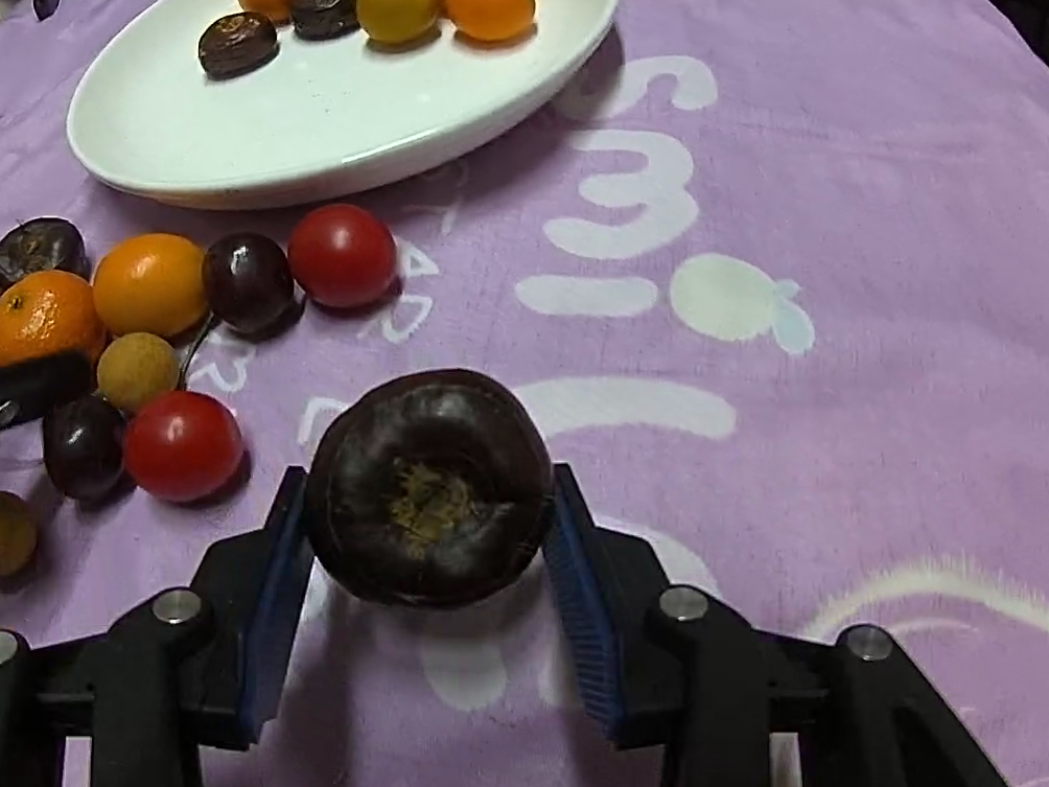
Of the small orange fruit at column 491, row 3 and the red tomato at column 340, row 254, the one sitting further away is the small orange fruit.
The red tomato at column 340, row 254 is approximately 3.1 centimetres in width.
The direct distance between the red tomato at column 340, row 254 and the plate at column 334, row 117 works out to 9.7 centimetres.
Along the camera's viewing axis, the plate at column 334, row 117 is 24.7 centimetres out.
